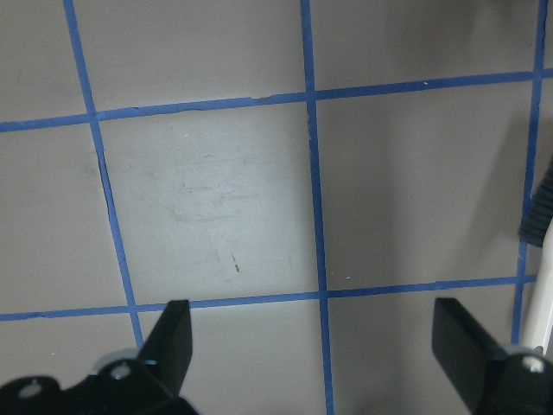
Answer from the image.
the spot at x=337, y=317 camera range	504 millimeters
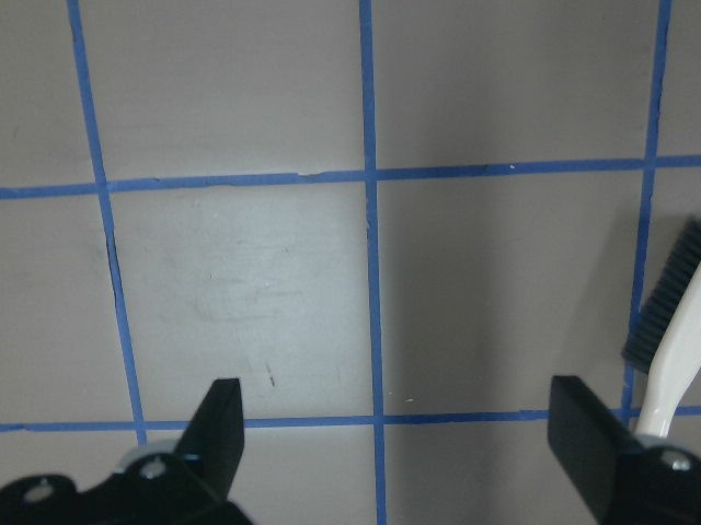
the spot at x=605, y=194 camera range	445 millimeters
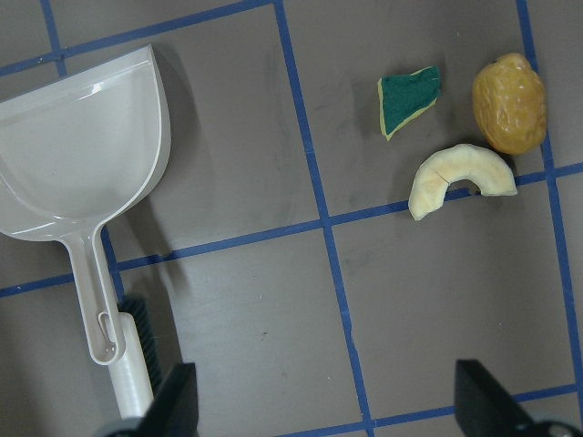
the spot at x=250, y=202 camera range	457 millimeters
